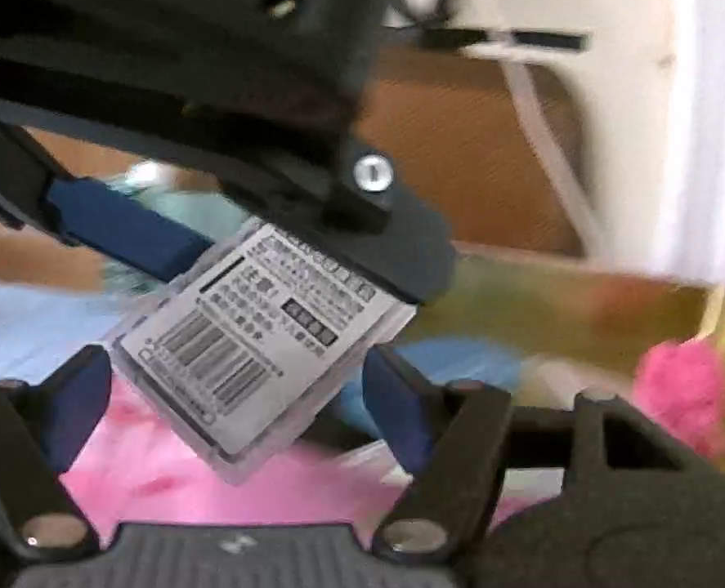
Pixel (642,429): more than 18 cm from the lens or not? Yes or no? No
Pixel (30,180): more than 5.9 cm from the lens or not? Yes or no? Yes
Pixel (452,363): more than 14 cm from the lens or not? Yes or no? Yes
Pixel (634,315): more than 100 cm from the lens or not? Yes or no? No
